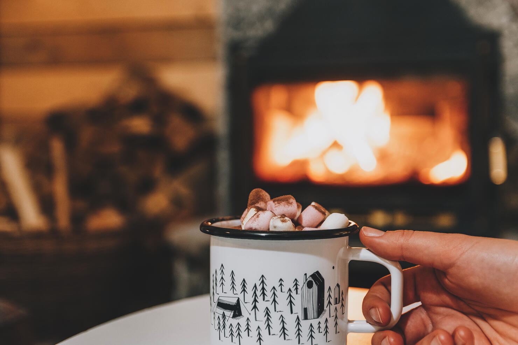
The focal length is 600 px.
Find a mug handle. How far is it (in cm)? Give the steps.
Position in the image: (394, 289)
Opposite edges: (369, 250), (379, 329)
Apparent size = √((379 − 369)² + (329 − 250)²) = 80 px
Actual size ≈ 4.6 cm
Depth = focal length × actual size ÷ apparent size = 600 × 4.6 ÷ 80 = 34.5 cm
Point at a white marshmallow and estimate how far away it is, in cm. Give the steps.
Position in the image: (335, 221)
Opposite edges: (318, 226), (348, 218)
Apparent size = √((348 − 318)² + (226 − 218)²) = 31 px
Actual size ≈ 1.7 cm
Depth = focal length × actual size ÷ apparent size = 600 × 1.7 ÷ 31 = 32.9 cm
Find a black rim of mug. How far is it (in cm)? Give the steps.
Position in the image: (272, 234)
Opposite edges: (199, 228), (355, 232)
Apparent size = √((355 − 199)² + (232 − 228)²) = 156 px
Actual size ≈ 8.2 cm
Depth = focal length × actual size ÷ apparent size = 600 × 8.2 ÷ 156 = 31.5 cm
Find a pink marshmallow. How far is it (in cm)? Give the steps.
Position in the image: (283, 206)
Opposite edges: (267, 203), (296, 209)
Apparent size = √((296 − 267)² + (209 − 203)²) = 30 px
Actual size ≈ 1.7 cm
Depth = focal length × actual size ÷ apparent size = 600 × 1.7 ÷ 30 = 34.0 cm
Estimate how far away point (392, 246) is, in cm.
35.4
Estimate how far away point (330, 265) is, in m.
0.33
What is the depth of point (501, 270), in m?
0.36
